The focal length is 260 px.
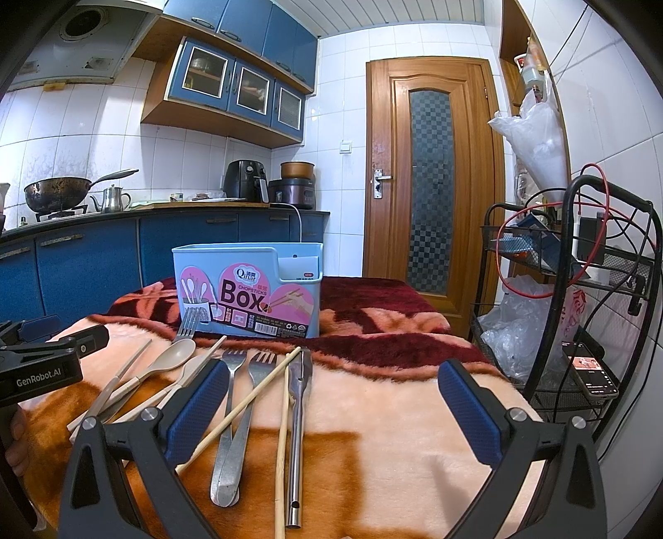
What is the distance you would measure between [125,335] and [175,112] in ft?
3.963

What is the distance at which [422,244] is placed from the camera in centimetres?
139.6

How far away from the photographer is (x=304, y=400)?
182 millimetres

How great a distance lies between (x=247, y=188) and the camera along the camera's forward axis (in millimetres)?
1250

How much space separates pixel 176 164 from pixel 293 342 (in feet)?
4.561

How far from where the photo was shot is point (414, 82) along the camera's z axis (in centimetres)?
113.5

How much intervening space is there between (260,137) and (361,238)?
975mm

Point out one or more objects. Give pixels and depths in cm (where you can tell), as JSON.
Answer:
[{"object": "black wire rack", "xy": [558, 290]}, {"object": "beige spoon", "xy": [174, 355], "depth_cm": 21.8}, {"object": "steel utensil", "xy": [300, 398], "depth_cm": 18.0}, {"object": "wooden door", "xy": [431, 185], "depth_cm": 129.4}]

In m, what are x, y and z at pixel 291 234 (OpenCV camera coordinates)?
(-0.229, -0.297, 1.383)

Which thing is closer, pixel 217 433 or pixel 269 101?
pixel 217 433

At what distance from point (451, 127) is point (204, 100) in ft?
4.415

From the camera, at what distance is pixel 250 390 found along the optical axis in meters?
0.187

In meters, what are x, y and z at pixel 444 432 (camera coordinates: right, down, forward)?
(0.078, 0.100, 0.143)

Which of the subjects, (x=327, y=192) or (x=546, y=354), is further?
(x=327, y=192)

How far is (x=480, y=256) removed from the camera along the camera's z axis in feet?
4.180

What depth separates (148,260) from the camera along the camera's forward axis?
677 millimetres

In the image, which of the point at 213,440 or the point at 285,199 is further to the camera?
the point at 285,199

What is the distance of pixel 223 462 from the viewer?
11.3 cm
